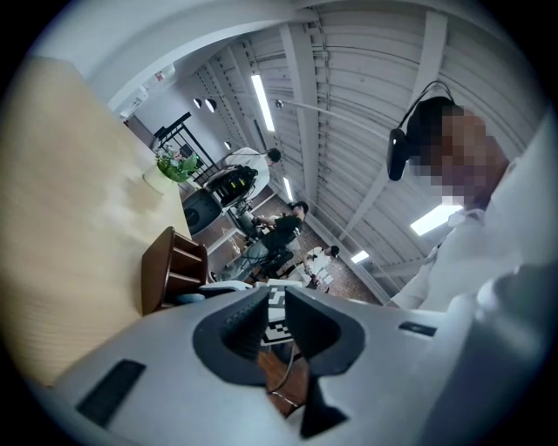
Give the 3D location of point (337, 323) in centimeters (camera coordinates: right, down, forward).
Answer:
(2.9, 5.1, 5.3)

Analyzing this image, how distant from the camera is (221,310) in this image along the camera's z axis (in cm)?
6.7

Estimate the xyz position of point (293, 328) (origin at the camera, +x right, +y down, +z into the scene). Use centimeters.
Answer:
(1.2, 8.9, 9.2)

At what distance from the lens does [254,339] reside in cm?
8.7

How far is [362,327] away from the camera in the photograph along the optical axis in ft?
0.149

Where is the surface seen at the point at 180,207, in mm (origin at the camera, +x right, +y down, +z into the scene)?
(-447, -65, 518)

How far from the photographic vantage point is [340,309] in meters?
0.062

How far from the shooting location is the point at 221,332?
0.189 ft

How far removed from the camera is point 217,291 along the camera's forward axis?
0.756ft

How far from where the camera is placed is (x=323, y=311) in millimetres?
64

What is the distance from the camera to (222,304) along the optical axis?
0.238 feet

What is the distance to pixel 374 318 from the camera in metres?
0.050
